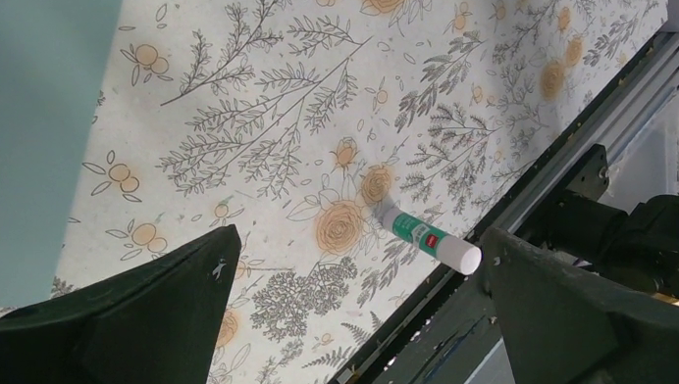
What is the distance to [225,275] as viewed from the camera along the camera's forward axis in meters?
0.14

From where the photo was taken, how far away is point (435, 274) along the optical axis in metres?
0.38

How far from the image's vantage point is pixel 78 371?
0.07 metres

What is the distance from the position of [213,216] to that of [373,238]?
12.7 cm

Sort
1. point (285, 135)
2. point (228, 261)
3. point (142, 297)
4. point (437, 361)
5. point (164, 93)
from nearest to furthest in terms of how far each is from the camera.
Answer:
point (142, 297)
point (228, 261)
point (164, 93)
point (285, 135)
point (437, 361)

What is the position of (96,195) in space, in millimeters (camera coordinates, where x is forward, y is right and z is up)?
(219, -122, -2)

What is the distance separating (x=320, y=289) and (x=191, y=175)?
0.13 metres

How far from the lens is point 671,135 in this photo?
58.1 cm

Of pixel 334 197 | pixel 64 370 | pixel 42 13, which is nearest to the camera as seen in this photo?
pixel 64 370

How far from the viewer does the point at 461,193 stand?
36.9cm

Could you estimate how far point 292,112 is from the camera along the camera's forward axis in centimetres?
26.2

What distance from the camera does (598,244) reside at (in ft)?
1.28

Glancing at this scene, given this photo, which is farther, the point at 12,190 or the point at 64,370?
the point at 12,190

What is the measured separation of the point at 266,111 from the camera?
0.25 metres

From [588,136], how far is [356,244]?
0.32 meters

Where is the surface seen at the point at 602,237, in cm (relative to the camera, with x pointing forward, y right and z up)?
(39.1, 25.4, -4.4)

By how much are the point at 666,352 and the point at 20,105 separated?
0.783ft

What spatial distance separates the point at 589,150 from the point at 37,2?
1.648 ft

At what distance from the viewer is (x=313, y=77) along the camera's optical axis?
0.26 meters

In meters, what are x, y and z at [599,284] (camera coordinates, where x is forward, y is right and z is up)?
(0.090, 0.058, -0.021)

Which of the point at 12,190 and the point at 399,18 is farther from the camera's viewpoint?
the point at 399,18

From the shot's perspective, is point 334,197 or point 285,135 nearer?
point 285,135

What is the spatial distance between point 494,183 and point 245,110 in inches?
9.85
